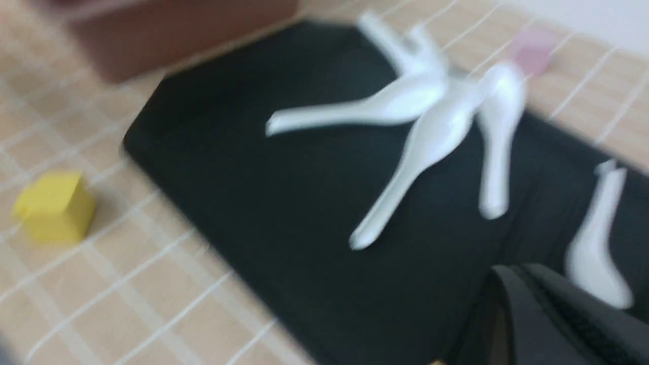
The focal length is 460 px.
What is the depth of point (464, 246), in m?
0.338
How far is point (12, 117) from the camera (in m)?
0.442
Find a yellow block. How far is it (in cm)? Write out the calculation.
Position in the image: (55, 207)
Edges: (37, 180), (80, 241)
Span in the image = sqrt((80 - 37)**2 + (241 - 180)**2) = 75 px
Physical span ~ 5.3 cm
Distance from the camera = focal length * physical span / span in the image = 460 * 5.3 / 75 = 32.5 cm
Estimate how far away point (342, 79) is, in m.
0.467
